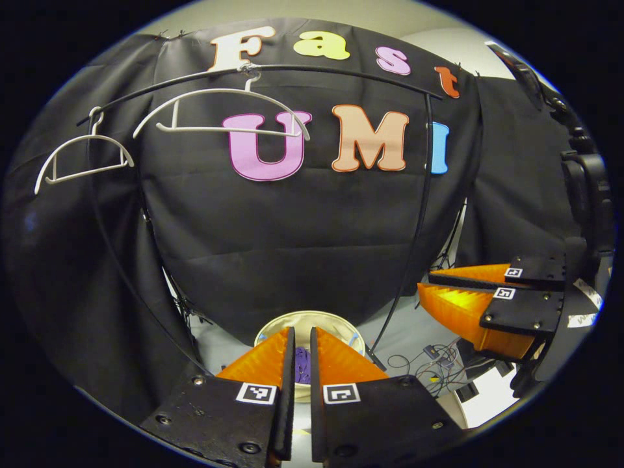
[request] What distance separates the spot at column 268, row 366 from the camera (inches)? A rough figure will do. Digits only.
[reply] 3
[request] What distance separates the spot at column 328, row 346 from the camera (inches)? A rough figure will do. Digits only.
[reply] 5
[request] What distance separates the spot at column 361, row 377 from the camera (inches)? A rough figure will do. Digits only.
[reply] 3
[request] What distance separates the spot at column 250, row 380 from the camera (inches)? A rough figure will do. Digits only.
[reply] 3
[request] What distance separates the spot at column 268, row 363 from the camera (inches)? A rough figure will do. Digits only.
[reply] 4
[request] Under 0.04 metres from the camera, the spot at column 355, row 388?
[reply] No.
